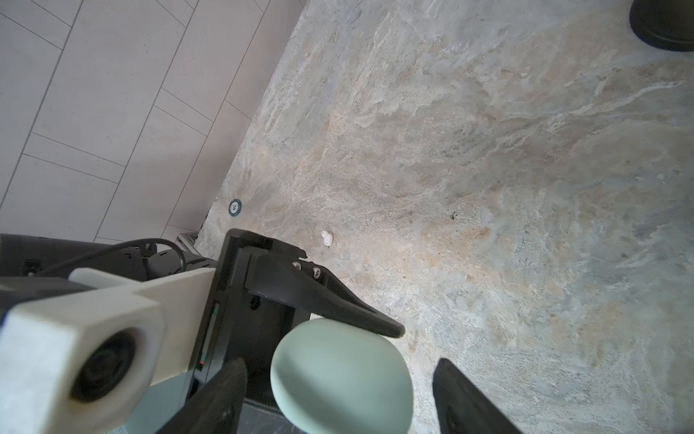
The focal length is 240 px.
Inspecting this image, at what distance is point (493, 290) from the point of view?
1.050ft

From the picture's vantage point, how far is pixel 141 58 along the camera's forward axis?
0.469 meters

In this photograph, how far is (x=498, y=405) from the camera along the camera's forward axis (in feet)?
0.979

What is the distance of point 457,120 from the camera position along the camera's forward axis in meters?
0.378

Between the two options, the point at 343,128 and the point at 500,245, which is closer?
the point at 500,245

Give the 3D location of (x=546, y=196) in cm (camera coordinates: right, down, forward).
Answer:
(27.2, -4.6, 31.0)

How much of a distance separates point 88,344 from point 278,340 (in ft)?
0.336

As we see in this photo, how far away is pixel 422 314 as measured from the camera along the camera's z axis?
1.166 ft

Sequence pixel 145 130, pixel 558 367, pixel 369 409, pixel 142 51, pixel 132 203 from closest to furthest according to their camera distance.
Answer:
pixel 369 409
pixel 558 367
pixel 142 51
pixel 145 130
pixel 132 203

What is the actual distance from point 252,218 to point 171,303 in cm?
46.0

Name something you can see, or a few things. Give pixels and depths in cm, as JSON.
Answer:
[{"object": "table", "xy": [488, 188], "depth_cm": 34.2}]

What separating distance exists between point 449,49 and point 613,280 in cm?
38.0

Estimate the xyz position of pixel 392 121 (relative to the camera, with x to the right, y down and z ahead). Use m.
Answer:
(0.103, -0.187, 0.429)

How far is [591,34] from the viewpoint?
0.318 metres

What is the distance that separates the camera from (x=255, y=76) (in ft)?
2.086

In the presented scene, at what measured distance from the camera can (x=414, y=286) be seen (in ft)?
1.203

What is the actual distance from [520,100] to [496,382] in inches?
14.07

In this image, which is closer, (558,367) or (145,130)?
(558,367)
